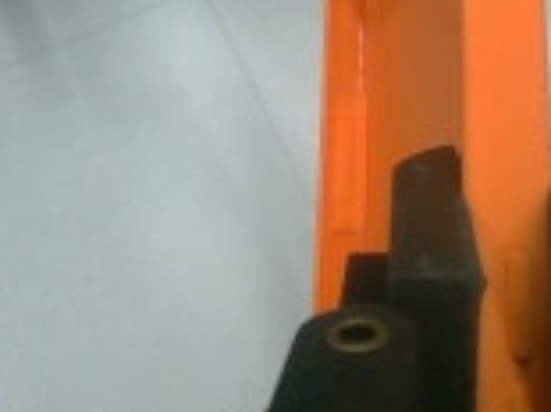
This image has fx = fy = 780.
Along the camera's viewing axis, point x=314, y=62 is 28 centimeters out.
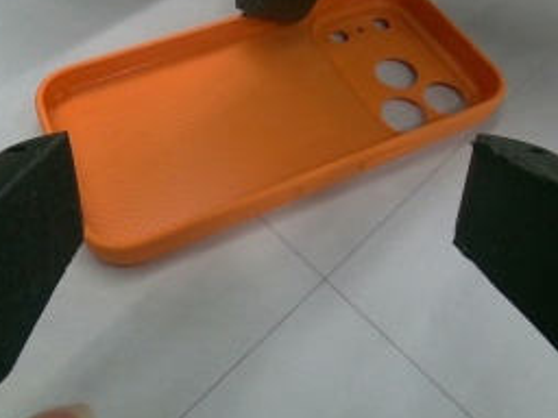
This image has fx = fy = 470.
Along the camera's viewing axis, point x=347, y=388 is 13 centimeters out.
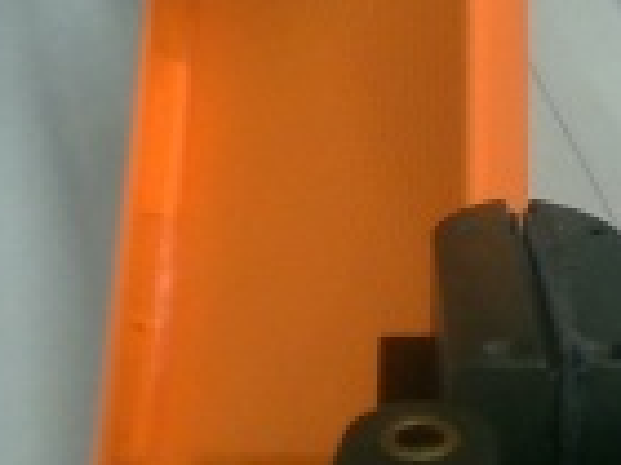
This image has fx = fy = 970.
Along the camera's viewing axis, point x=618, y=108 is 25 centimeters out.
